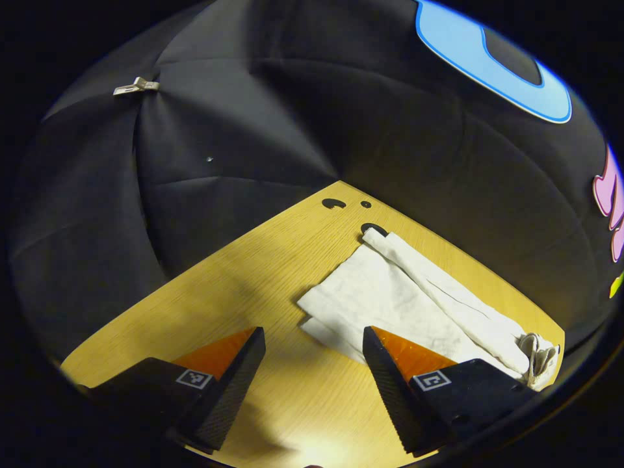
Tell me if the point at (210, 201) is beyond 40 in from the camera.
no

Tell me if the point at (372, 236) is beyond 26 in from the camera.
no

Tell me if the point at (223, 131) is beyond 6 in from the camera.
yes

Tell me if the point at (293, 334) is beyond 3 in from the camera.
yes

